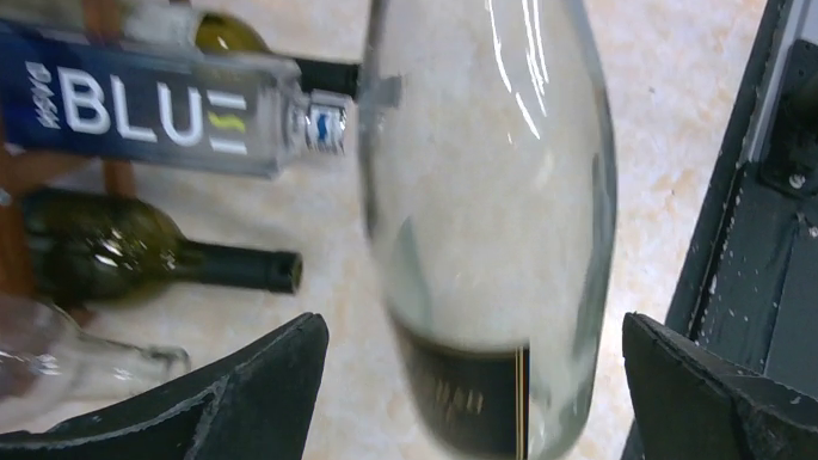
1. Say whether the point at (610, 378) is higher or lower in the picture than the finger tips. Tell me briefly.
The point at (610, 378) is lower in the picture.
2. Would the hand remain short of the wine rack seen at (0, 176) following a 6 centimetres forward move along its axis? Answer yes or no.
yes
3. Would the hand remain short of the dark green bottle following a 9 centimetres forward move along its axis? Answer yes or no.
yes
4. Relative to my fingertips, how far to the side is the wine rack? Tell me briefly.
23.2 centimetres left to line up with the wine rack.
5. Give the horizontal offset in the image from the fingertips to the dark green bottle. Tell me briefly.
21.7 centimetres left, approximately.
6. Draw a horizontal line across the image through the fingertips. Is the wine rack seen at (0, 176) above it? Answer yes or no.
Yes.
